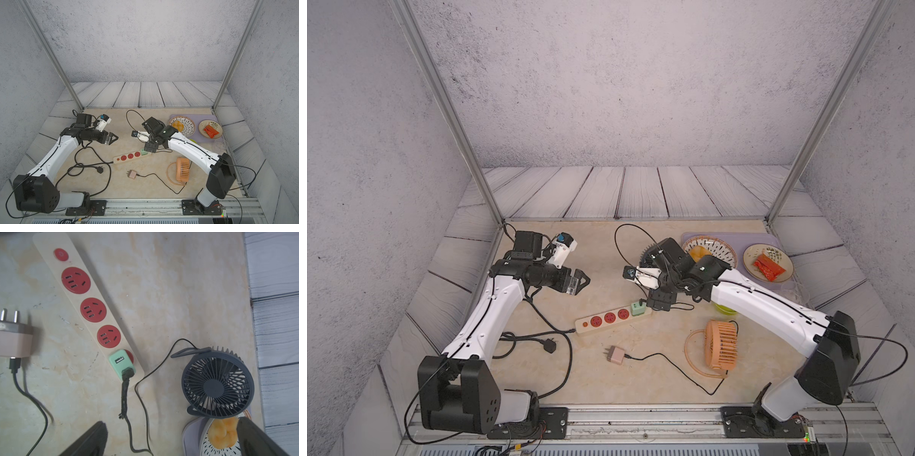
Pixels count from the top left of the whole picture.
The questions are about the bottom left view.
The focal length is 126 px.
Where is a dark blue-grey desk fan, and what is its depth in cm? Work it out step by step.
Location: (217, 381)
Opposite edges: (183, 390), (248, 370)
Size in the image = √((248 − 183)² + (390 − 370)²) = 68 px
True size ≈ 12.4 cm
Distance = focal length × true size / size in the image = 126 × 12.4 / 68 = 23.0 cm
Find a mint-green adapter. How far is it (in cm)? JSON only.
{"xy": [121, 362], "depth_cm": 18.0}
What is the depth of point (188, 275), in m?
0.311
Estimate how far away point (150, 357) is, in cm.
27.5
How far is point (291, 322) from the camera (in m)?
0.365
